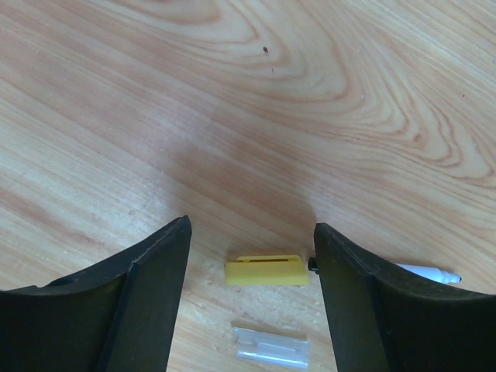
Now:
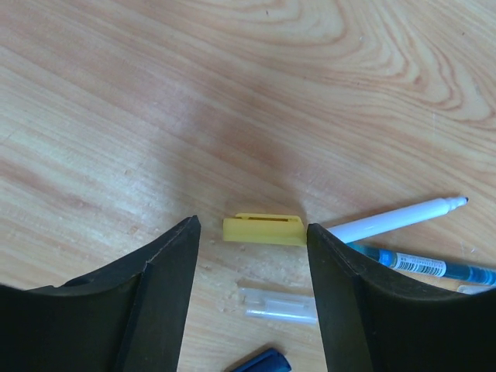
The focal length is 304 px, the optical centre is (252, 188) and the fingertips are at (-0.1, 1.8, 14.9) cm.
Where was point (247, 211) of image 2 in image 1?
[248, 255]
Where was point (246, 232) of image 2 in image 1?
[246, 274]
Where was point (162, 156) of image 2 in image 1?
[165, 199]
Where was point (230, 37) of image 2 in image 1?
[237, 91]
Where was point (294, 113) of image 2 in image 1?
[295, 164]
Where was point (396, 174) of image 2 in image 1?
[393, 226]
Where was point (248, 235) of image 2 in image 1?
[247, 276]
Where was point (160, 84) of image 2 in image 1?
[167, 132]
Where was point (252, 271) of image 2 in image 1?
[246, 312]
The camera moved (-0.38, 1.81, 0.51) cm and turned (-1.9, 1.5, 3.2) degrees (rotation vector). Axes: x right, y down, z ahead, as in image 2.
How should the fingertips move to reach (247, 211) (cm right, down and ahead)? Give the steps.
Same point in image 1: (248, 255)
Lens distortion: small
Without the rotation = (248, 255) rotated by (1.9, -1.5, -3.2) degrees = (244, 245)
Shift in y = 245 − 211 = 34 px
Pixels from centre = 245 − 188 = 57 px
Depth = (focal length × move down − pixels from centre × move ahead) / shift = (304 × 1.81 − 57 × 0.51) / 34 = (550.24 − 29.07) / 34 = 521.17 / 34 = 15.3 cm
Right of the camera = (x − centre x) × depth / focal length = (247 − 252) × 15.3 / 304 = -0.3 cm
Down from the camera = (y − centre y) × depth / focal length = (211 − 188) × 15.3 / 304 = 1.2 cm
From the fingertips = (right, down, depth) − fingertips = (-0.3, 1.2, 15.3) − (-0.1, 1.8, 14.9) = (-0.2, -0.6, 0.4) cm
Is that point where the fingertips would close? maybe
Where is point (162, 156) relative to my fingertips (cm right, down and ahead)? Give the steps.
Same point in image 1: (165, 199)
Lens distortion: small
Without the rotation = (165, 199) rotated by (1.9, -1.5, -3.2) degrees = (157, 194)
Shift in y = 194 − 156 = 38 px
Pixels from centre = 194 − 188 = 6 px
Depth = (focal length × move down − pixels from centre × move ahead) / shift = (304 × 1.81 − 6 × 0.51) / 38 = (550.24 − 3.06) / 38 = 547.18 / 38 = 14.4 cm
Right of the camera = (x − centre x) × depth / focal length = (162 − 252) × 14.4 / 304 = -4.3 cm
Down from the camera = (y − centre y) × depth / focal length = (156 − 188) × 14.4 / 304 = -1.5 cm
From the fingertips = (right, down, depth) − fingertips = (-4.3, -1.5, 14.4) − (-0.1, 1.8, 14.9) = (-4.2, -3.3, -0.5) cm
Is that point where the fingertips would close? no
